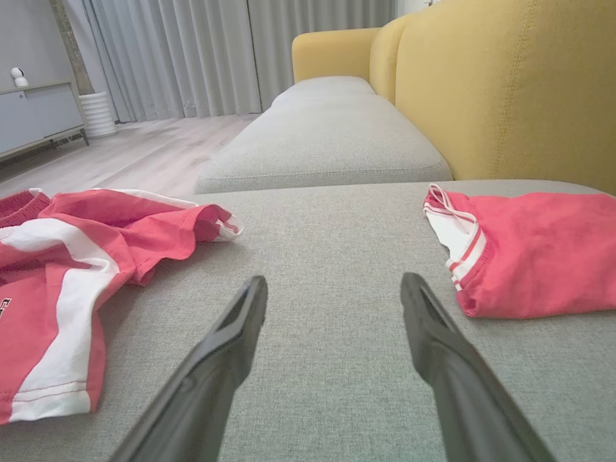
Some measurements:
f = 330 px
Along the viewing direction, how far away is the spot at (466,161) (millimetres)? 672
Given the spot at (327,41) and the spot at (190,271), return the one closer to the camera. spot at (190,271)
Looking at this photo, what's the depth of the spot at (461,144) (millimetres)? 692
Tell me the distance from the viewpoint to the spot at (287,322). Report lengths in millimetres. 231
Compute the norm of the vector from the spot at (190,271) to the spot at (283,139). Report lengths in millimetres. 589
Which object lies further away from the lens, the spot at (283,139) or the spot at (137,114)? spot at (137,114)
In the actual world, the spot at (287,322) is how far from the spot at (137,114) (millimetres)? 4405
